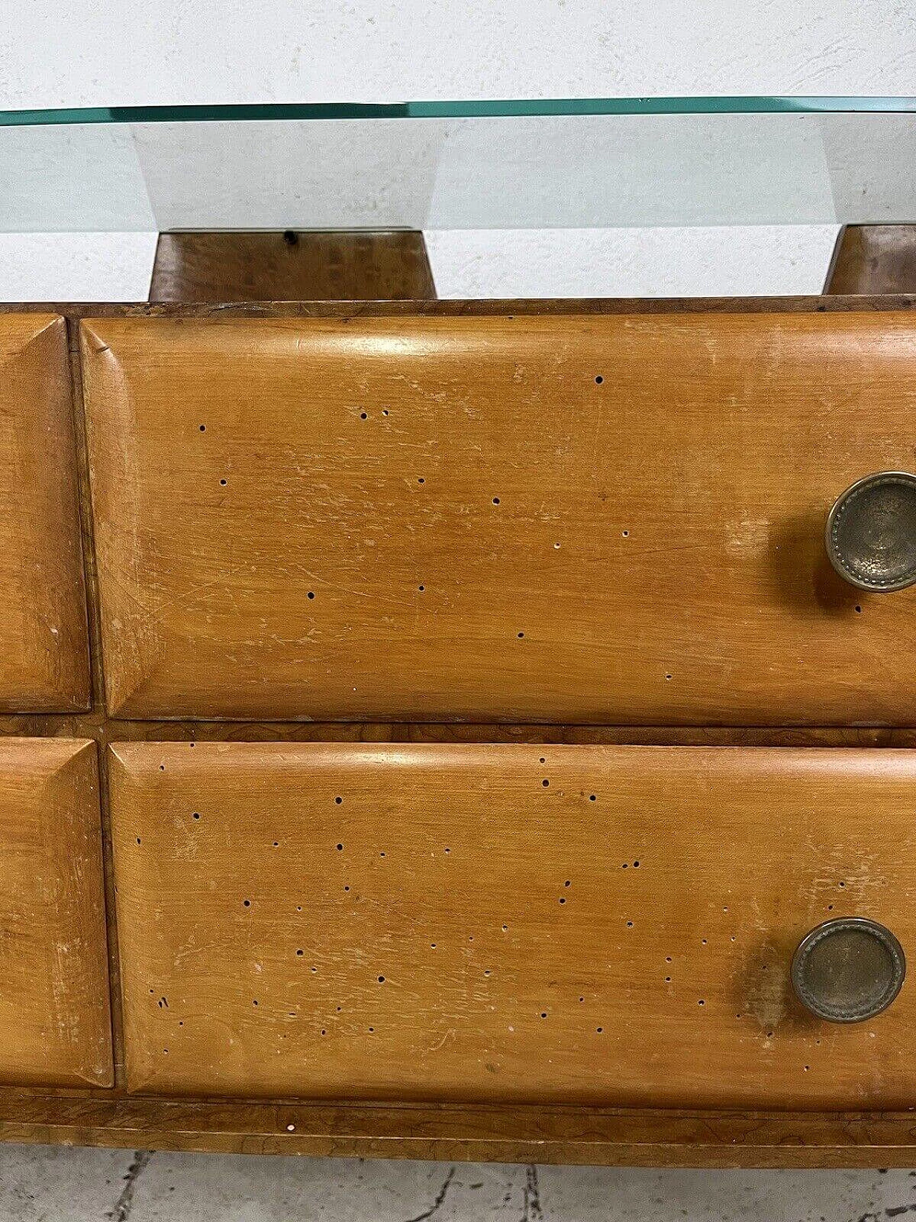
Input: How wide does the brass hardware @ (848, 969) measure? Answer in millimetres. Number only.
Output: 50
